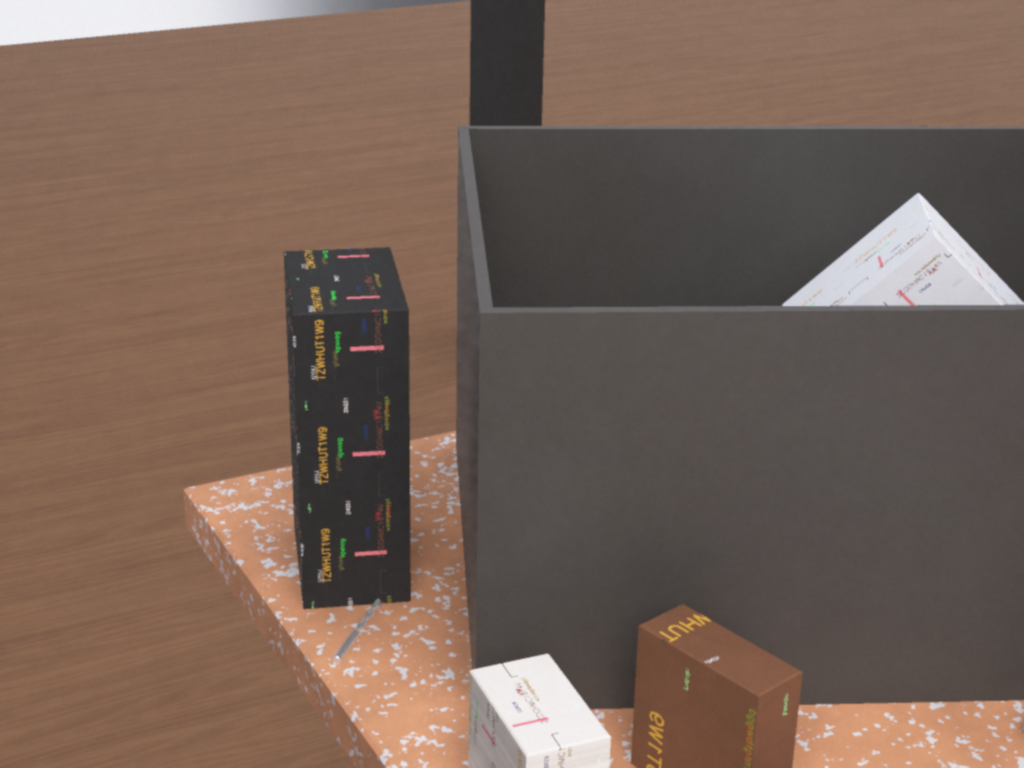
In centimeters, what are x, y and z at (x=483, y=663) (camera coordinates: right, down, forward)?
(-1.4, 14.1, 87.5)

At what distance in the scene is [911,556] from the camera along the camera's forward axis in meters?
0.864

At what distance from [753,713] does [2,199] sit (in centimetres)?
332.0

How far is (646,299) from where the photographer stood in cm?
111.6

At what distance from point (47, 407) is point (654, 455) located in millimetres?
2198

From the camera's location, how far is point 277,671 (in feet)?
7.175

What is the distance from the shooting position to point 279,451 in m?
2.737

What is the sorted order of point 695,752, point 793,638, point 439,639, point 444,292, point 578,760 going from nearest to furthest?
point 578,760
point 695,752
point 793,638
point 439,639
point 444,292

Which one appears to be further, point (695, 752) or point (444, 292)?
point (444, 292)

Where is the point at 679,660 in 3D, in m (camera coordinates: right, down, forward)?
(0.077, 0.127, 0.800)

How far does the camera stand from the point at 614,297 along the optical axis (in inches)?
43.84

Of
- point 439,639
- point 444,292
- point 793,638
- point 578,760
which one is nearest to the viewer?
point 578,760

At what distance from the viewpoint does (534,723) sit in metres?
0.765

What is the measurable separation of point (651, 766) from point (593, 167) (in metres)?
0.398

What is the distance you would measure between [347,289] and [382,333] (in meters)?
0.037

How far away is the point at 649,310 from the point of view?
2.628ft

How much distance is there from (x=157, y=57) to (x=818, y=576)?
14.338 ft

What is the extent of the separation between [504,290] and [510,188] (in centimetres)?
6.8

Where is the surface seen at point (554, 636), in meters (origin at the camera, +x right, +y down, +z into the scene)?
(0.021, 0.126, 0.870)

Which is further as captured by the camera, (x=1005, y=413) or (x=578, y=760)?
(x=1005, y=413)

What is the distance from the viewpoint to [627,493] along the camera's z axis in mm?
839

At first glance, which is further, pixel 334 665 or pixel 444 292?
pixel 444 292

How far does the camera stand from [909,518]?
0.854m
